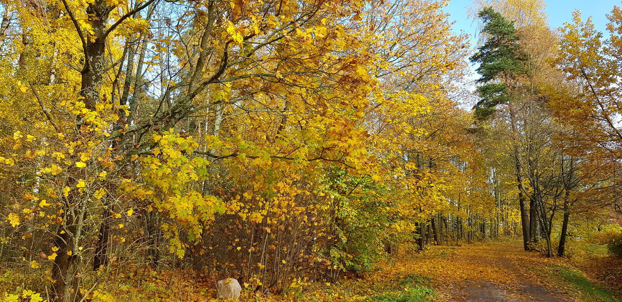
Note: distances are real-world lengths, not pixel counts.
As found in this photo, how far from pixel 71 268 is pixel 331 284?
643 centimetres

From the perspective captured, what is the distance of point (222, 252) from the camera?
23.2 feet

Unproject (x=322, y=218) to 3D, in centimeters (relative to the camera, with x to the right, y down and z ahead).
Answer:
(30, 170, 792)

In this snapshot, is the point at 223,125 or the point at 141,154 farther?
the point at 223,125

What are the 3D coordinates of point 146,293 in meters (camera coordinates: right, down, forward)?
(-2.92, 2.53, 5.61)

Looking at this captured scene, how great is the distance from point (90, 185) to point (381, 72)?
8.91m

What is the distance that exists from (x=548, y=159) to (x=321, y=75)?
645 inches

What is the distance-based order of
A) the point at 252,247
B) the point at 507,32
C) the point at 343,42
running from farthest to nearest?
the point at 507,32, the point at 252,247, the point at 343,42

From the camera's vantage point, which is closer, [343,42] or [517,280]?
[343,42]

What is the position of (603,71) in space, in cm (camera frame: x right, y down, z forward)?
(813, -221, 877)

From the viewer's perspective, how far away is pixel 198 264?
23.5ft

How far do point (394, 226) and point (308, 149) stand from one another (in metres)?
6.28

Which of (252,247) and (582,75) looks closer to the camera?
(252,247)

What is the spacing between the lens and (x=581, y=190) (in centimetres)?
1520

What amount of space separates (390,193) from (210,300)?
5.62m

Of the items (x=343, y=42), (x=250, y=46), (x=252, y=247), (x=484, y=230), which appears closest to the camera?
(x=343, y=42)

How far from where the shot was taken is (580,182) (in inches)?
480

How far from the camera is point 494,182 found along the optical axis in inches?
1077

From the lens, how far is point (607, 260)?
12.1m

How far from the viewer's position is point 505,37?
18375 millimetres

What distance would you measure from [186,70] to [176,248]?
3.59 meters

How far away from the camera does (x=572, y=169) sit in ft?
42.3

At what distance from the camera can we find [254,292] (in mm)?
6594
